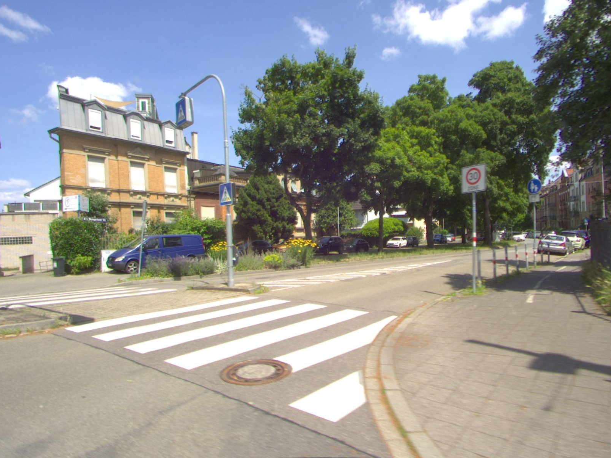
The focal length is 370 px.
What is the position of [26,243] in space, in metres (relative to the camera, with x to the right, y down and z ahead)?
(-27.89, 1.43, 39.02)

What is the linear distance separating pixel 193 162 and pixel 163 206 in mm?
9032

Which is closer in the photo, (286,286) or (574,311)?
(574,311)

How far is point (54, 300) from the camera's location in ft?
31.6

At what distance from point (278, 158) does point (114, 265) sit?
10325 millimetres

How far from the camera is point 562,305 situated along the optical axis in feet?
21.8

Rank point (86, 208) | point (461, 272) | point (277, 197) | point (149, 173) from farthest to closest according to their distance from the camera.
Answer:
point (277, 197) → point (149, 173) → point (86, 208) → point (461, 272)

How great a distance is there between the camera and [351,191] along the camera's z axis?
2393cm

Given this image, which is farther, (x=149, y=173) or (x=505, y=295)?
(x=149, y=173)

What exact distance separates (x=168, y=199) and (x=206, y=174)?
7.42 metres

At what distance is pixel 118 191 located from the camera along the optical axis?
25.1m

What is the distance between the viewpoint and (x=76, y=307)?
8551 millimetres

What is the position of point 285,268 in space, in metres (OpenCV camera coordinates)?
(-0.96, 1.83, 18.03)

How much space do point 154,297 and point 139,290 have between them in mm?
2309

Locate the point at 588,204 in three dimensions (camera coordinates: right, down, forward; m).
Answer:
(57.50, -4.79, 73.59)

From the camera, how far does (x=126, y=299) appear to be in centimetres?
936

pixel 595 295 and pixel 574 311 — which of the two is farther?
pixel 595 295

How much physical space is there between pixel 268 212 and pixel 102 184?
38.8 ft

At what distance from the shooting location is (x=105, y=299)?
381 inches

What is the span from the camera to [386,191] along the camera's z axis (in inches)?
1090

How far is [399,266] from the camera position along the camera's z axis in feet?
57.4

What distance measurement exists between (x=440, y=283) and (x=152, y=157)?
2266 cm

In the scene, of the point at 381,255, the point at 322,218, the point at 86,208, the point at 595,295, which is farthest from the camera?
the point at 322,218
